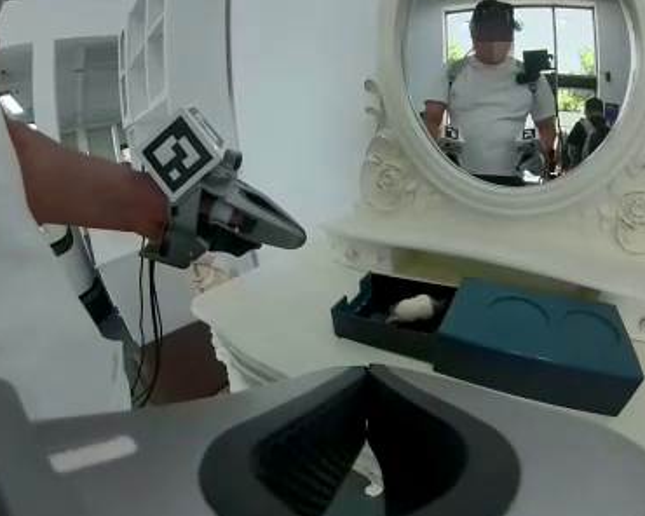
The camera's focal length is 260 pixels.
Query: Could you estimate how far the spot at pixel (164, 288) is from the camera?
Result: About 965 millimeters
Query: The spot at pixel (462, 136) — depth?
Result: About 457 millimeters
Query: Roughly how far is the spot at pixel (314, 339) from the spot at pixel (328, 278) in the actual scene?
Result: About 188 millimeters
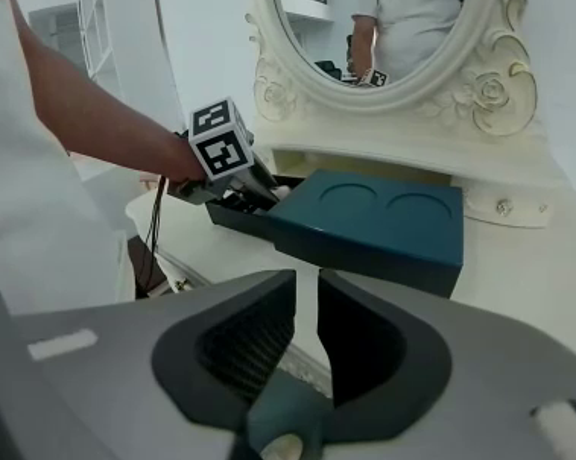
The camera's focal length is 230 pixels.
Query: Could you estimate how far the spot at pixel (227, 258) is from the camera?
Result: About 376 millimeters
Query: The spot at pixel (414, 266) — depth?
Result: About 226 millimeters
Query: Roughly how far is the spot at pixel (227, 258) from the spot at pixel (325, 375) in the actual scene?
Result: About 223 millimeters
